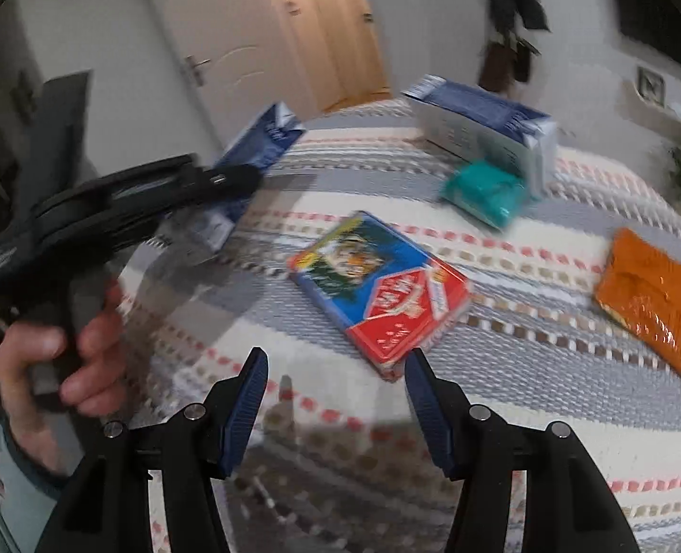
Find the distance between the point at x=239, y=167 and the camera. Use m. about 0.158 m
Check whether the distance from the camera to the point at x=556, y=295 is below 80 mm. nope
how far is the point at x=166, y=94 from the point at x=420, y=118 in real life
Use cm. about 147.5 cm
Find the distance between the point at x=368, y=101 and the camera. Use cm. about 259.7 cm
